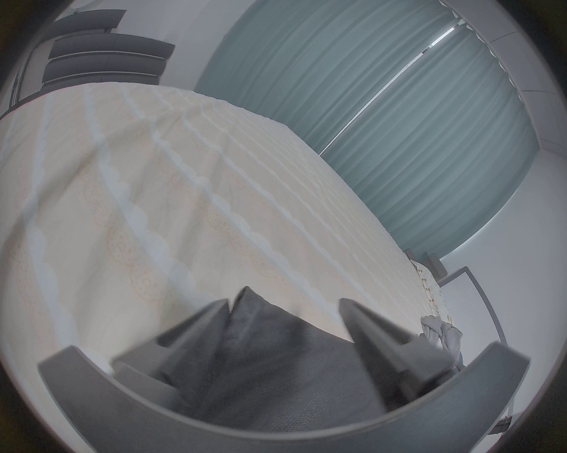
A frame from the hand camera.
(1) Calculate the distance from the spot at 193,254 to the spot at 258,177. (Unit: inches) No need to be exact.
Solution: 7 inches.
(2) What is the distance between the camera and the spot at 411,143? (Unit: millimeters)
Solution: 912 millimeters.
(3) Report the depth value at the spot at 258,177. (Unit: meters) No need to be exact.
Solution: 0.24 meters.
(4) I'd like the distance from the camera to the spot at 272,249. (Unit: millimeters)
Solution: 157 millimeters.
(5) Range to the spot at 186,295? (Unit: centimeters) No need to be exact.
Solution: 8 centimeters.
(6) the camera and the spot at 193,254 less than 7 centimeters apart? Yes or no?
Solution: No.
